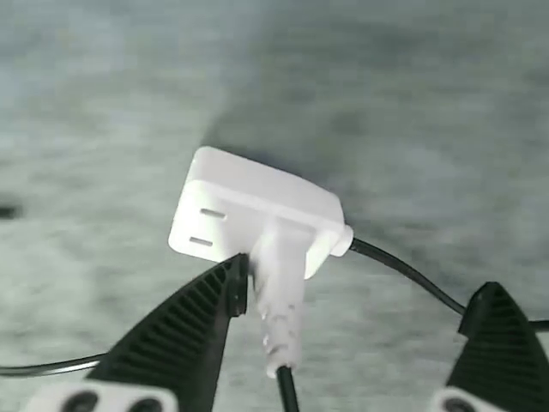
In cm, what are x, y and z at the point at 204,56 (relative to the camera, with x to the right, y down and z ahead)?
(-2.1, -4.0, 10.3)

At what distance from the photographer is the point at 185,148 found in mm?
119

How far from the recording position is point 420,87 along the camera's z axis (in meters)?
0.106

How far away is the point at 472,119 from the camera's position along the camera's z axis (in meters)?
0.111

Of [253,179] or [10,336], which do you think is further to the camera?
[10,336]

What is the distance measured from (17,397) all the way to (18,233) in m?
0.127

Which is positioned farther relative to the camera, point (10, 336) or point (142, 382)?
point (10, 336)

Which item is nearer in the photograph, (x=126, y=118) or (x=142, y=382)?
(x=142, y=382)

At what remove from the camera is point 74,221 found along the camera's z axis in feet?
0.447

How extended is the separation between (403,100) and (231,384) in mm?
156

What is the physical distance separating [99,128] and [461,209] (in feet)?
0.386

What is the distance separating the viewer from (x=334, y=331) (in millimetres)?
166

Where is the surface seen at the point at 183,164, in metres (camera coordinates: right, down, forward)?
(-0.031, -0.013, 0.122)

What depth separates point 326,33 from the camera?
0.325 feet

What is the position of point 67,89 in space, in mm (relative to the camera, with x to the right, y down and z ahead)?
(-60, -33, 109)

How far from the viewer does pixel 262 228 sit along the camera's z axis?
0.120m

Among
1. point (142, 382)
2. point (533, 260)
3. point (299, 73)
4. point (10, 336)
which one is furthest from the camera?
point (10, 336)

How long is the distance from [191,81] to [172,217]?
4.8 cm

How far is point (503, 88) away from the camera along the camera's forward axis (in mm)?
106

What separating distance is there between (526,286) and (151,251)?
145mm

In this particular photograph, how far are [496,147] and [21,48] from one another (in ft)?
0.447

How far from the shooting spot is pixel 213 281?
0.109 meters

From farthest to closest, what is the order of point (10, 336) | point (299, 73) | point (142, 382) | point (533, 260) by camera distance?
1. point (10, 336)
2. point (533, 260)
3. point (299, 73)
4. point (142, 382)
